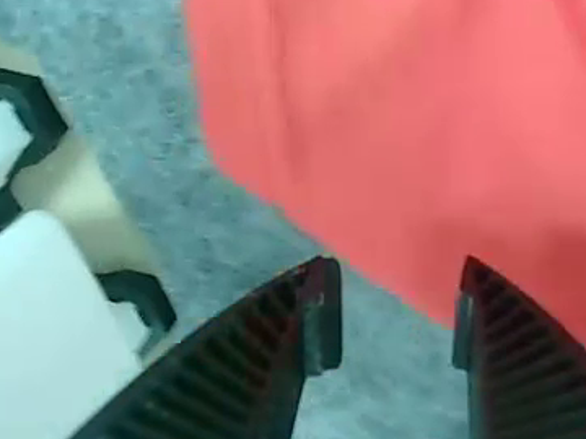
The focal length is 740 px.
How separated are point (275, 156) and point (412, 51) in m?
0.038

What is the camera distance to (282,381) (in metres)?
0.108

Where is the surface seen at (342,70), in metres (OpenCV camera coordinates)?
(0.010, -0.030, 0.147)

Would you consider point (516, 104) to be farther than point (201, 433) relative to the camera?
Yes

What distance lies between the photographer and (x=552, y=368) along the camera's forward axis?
10.0cm

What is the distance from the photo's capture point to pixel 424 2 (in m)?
0.136

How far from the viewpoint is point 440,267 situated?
6.45 inches

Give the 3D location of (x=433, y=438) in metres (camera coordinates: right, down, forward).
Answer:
(0.036, 0.056, 0.191)

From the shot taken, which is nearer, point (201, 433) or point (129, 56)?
point (201, 433)

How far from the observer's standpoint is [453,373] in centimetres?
17.8

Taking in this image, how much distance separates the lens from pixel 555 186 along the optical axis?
0.489 feet

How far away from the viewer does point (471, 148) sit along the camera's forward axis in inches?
5.97

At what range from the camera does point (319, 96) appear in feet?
0.496

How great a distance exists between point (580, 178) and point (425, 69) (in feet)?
0.129

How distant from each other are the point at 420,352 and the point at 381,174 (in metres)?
0.046

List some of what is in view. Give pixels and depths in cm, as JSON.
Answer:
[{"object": "red shirt", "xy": [555, 47], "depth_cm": 13.7}]

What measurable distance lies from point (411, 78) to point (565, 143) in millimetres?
34

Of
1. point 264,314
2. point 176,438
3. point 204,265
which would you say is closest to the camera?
point 176,438
